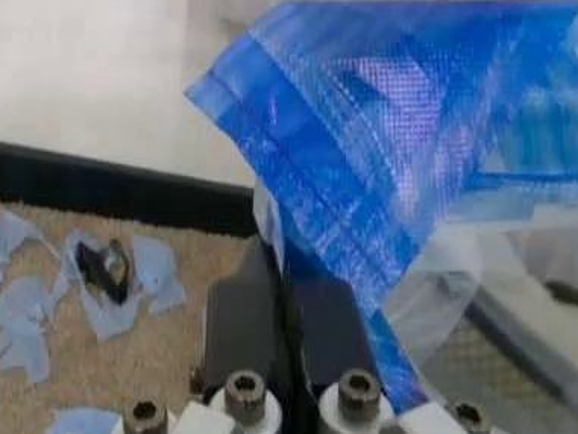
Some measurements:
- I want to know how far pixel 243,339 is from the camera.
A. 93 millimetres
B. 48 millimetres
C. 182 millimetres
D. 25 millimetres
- A
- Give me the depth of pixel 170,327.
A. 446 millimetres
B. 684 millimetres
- A
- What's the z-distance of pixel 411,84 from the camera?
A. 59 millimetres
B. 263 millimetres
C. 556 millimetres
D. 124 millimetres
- D
